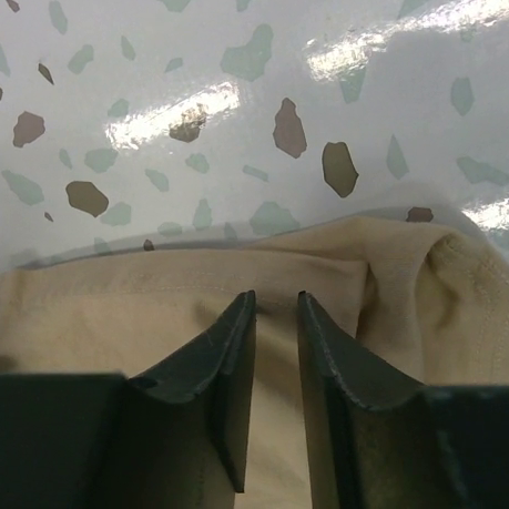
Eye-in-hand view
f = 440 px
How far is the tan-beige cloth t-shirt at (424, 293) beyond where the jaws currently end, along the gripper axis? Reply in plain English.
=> Ignoring sideways offset, the tan-beige cloth t-shirt at (424, 293) is ahead of the fingertips along the gripper's pointing direction by 0.9 centimeters.
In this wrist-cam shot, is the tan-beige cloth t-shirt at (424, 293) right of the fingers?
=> Yes
